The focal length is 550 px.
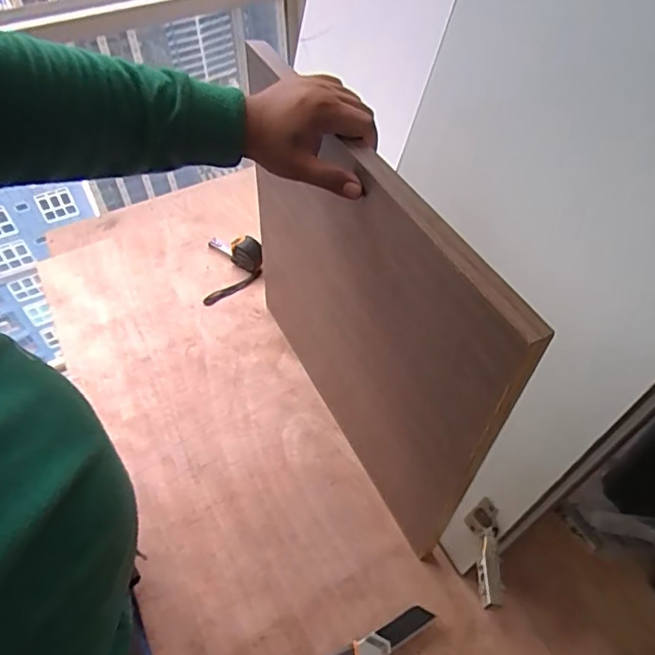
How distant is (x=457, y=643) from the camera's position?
61.8 centimetres

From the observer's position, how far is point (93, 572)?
13.12 inches

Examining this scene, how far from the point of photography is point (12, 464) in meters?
0.281

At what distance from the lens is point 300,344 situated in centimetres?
84.7

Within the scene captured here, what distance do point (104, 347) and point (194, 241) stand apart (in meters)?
0.264

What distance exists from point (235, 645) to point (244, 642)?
0.011 meters

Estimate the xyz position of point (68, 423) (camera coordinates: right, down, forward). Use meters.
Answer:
(-0.168, 0.062, 0.353)

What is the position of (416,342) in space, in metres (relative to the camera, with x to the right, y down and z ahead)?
(0.077, 0.013, 0.476)

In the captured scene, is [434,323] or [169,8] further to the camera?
[169,8]

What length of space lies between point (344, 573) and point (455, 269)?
0.442 meters

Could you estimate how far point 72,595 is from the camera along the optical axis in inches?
12.30

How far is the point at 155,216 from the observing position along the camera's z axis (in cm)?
108.7

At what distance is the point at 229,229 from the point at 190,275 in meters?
0.139

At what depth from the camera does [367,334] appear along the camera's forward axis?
0.586 m

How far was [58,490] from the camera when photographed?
0.301 m

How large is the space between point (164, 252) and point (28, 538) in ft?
2.618

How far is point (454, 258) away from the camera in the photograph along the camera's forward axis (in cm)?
38.7

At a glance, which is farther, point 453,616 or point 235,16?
point 235,16

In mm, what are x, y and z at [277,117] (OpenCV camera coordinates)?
(-44, -182, 474)

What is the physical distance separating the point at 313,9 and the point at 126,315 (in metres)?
0.623

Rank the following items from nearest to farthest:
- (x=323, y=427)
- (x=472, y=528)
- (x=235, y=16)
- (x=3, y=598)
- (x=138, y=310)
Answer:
(x=3, y=598) < (x=472, y=528) < (x=323, y=427) < (x=138, y=310) < (x=235, y=16)

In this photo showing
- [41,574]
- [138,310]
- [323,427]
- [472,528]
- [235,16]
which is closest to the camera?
[41,574]

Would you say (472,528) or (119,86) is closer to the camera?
(119,86)
